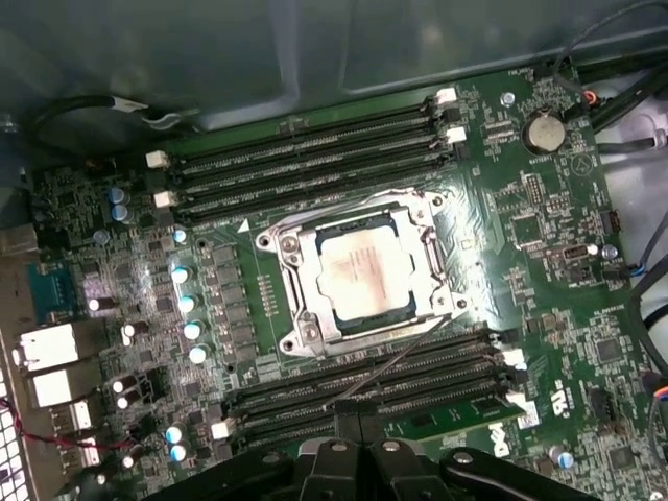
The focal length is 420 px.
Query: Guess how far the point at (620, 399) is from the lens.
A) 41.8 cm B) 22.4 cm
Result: B) 22.4 cm
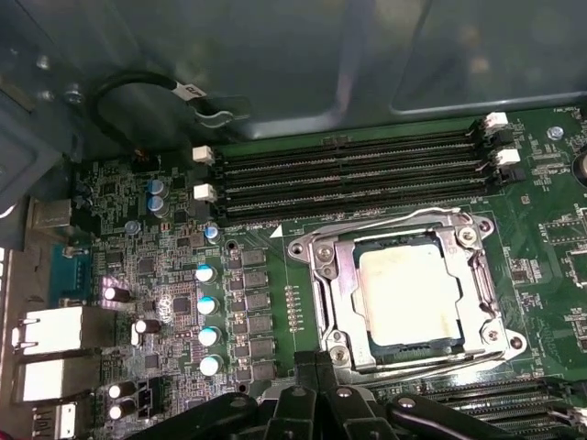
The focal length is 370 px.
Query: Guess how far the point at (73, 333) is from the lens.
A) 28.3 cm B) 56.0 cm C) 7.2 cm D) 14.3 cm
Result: D) 14.3 cm
